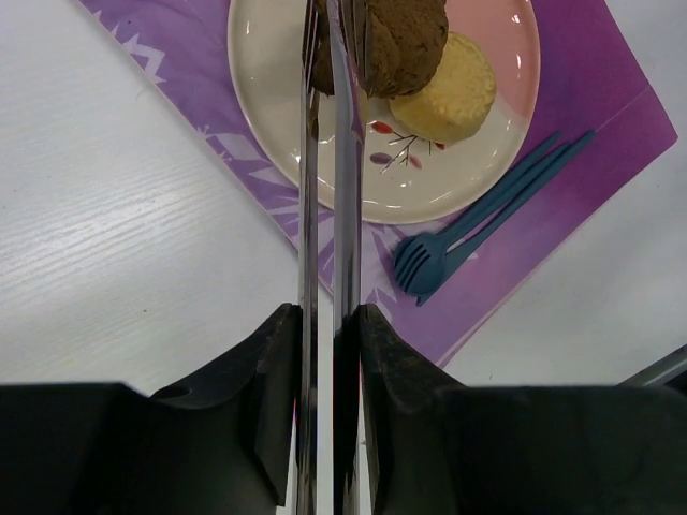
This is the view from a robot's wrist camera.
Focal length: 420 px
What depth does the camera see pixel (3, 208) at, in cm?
The camera is separated from pixel (3, 208) by 23.1 centimeters.
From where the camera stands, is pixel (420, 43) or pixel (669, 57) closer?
Of pixel (420, 43) and pixel (669, 57), the lower depth value goes to pixel (420, 43).
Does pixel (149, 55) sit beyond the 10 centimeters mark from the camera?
Yes
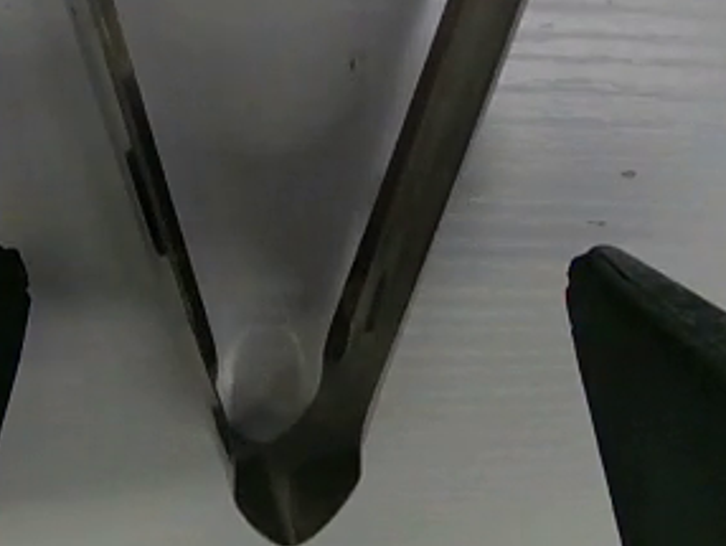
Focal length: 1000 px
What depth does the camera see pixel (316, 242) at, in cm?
The camera is separated from pixel (316, 242) by 16.3 centimeters.
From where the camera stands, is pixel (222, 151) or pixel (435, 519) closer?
Of pixel (222, 151) and pixel (435, 519), the lower depth value goes to pixel (222, 151).
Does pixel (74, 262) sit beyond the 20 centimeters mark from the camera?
No
